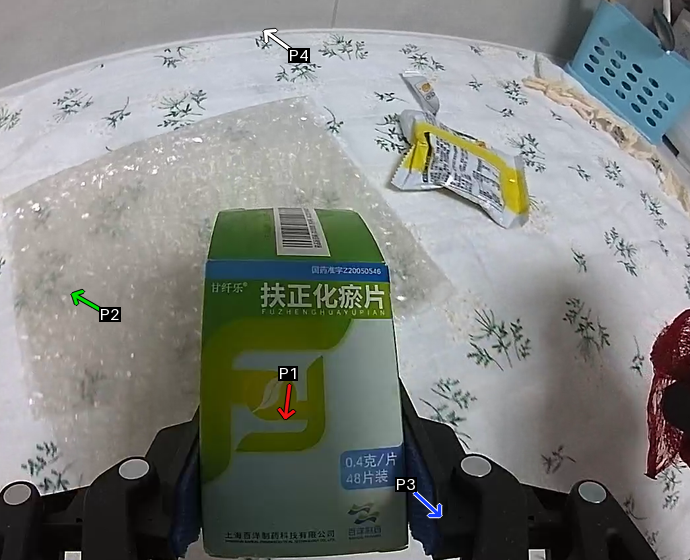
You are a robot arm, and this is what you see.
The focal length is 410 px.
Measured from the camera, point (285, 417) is 3.4 inches away.
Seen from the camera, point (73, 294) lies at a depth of 7.1 inches.
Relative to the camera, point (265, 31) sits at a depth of 13.0 inches.
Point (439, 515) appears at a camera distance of 2.7 inches.
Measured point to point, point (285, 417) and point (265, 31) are 14.4 inches apart.
